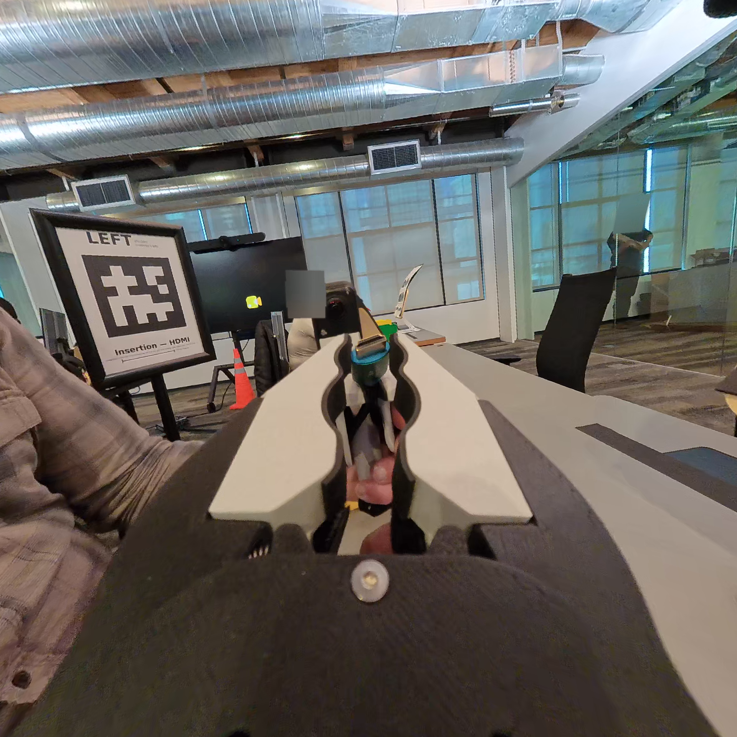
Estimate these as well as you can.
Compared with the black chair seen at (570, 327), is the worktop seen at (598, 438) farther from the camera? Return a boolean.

False

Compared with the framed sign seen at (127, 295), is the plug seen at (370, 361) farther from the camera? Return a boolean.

False

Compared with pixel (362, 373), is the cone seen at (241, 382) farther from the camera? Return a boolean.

True

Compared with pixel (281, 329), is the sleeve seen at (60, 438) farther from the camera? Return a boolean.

False

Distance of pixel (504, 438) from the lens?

8.1 cm.

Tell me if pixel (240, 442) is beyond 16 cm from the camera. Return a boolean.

False

